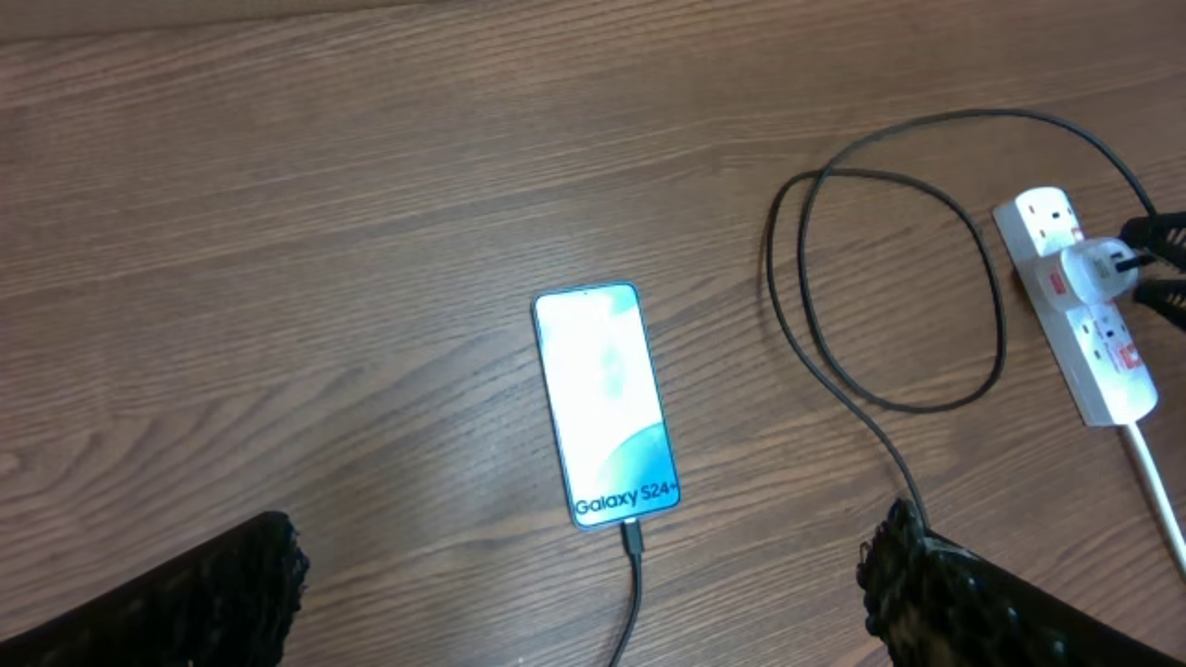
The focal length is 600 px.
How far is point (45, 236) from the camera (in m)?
0.357
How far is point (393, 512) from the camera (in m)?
0.370
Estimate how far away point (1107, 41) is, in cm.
61.3
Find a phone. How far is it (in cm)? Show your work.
Pixel: (590, 330)
Edge pixels: (584, 287), (628, 518)
Span in the image = √((628 − 584)² + (518 − 287)²) = 235 px
Actual span ≈ 15.8 cm
Depth = focal length × actual span / span in the image = 600 × 15.8 / 235 = 40.3 cm
